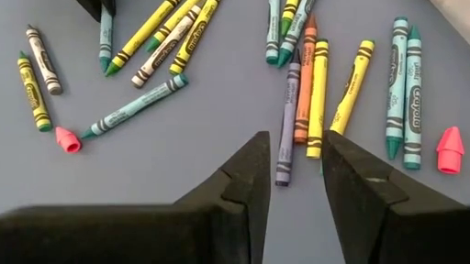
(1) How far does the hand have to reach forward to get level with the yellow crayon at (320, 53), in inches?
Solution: 3.9 inches
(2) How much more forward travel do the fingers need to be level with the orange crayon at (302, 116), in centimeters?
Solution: 7.4 centimeters
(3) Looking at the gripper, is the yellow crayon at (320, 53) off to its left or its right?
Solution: right
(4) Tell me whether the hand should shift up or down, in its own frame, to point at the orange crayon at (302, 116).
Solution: down
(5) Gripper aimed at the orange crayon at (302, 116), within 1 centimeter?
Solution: no
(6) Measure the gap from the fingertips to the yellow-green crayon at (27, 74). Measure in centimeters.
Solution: 26.3 centimeters
